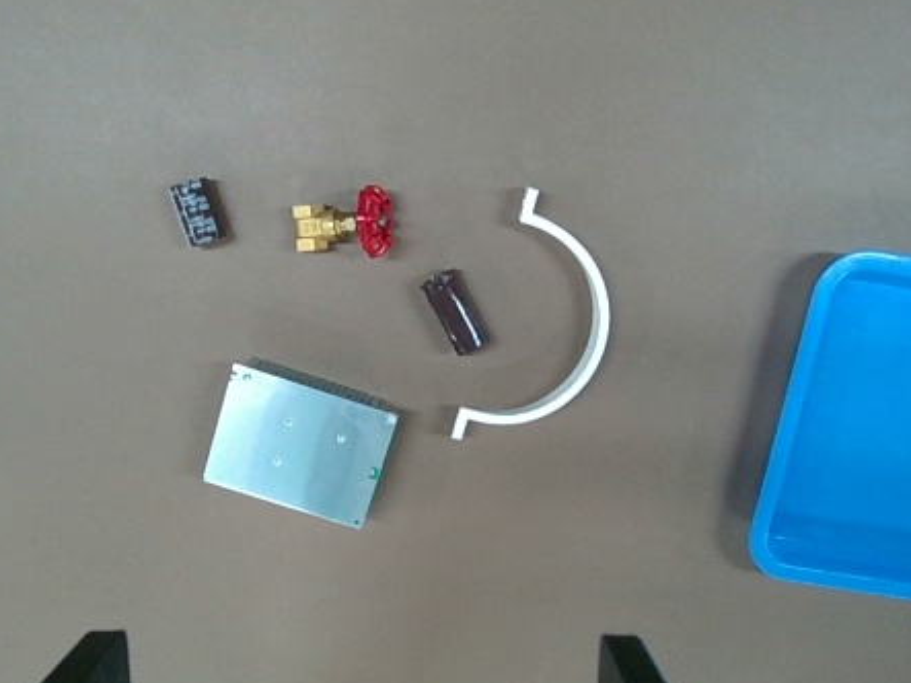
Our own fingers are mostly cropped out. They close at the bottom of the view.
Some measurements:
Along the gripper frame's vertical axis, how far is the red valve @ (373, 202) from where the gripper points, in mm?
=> 150 millimeters up
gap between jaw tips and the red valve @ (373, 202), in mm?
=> 447 millimeters
